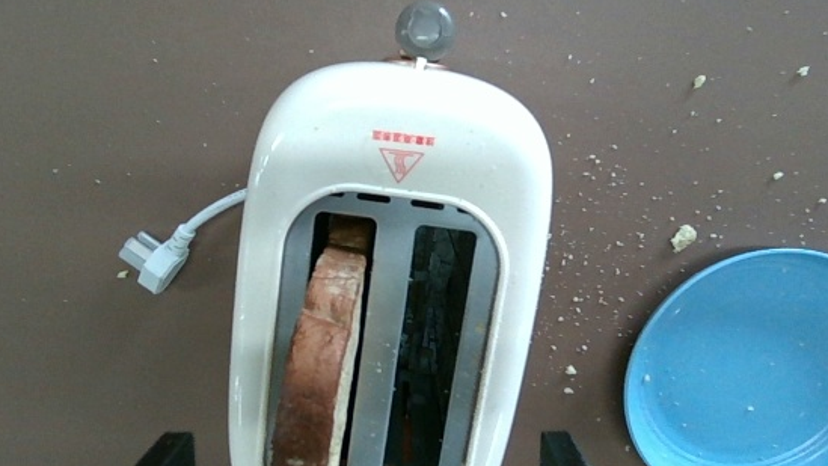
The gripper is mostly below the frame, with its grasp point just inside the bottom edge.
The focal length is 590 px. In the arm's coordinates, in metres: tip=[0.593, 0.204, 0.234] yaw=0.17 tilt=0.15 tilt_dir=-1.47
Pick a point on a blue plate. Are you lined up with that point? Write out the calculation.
Blue plate: pixel (754, 379)
Going straight down, the gripper lands at: (383, 322)
Offset right in the image ≈ 0.259 m
Offset up in the image ≈ -0.113 m
Image right, in the arm's axes = (cos(yaw), sin(yaw)) = (cos(0.17), sin(0.17)) = (0.986, 0.169)
Image up, in the arm's axes = (-sin(yaw), cos(yaw)) = (-0.169, 0.986)
Move = offset right × image right + offset up × image up = 0.259 × (0.986, 0.169) + (-0.113) × (-0.169, 0.986) = (0.274, -0.068) m
New position = tip + move = (0.593, 0.204) + (0.274, -0.068) = (0.867, 0.136) m
Distance to move = √(0.274² + (-0.068)²) = 0.282 m
Lined up (within 0.02 m)? 0.282 ≥ 0.02, so no
